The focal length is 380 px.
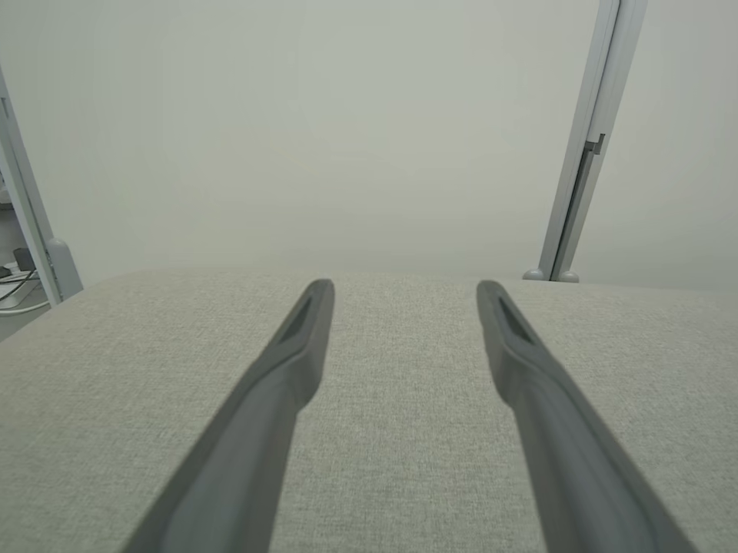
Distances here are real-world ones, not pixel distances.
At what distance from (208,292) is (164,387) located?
5.81 inches

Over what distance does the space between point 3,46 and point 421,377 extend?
2.881 feet

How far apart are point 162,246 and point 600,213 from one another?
2.795 feet

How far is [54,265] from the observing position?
87.7 centimetres

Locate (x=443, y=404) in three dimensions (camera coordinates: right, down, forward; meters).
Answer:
(0.050, 0.086, 0.251)

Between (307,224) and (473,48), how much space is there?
0.42 m

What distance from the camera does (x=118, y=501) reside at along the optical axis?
20.9 cm

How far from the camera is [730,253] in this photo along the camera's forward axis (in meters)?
0.64

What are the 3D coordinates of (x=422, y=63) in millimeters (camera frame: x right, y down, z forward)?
(83, -334, 575)

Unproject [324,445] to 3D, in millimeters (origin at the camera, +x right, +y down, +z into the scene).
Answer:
(-26, 100, 230)

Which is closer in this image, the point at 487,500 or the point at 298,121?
the point at 487,500

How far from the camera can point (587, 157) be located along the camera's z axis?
0.61 m

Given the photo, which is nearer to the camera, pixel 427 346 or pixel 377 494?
pixel 377 494

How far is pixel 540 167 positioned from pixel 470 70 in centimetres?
20.0

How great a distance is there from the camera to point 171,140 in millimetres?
693

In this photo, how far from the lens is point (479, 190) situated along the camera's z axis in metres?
0.66

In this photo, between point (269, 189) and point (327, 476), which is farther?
point (269, 189)

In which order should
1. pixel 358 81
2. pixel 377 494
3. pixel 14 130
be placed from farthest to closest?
pixel 14 130 → pixel 358 81 → pixel 377 494

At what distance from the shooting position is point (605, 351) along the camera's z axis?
292 millimetres

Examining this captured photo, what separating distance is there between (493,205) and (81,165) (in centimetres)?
76.2

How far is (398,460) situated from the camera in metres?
0.22

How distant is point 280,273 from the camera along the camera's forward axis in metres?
0.46

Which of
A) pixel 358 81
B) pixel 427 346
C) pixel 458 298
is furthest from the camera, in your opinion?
pixel 358 81
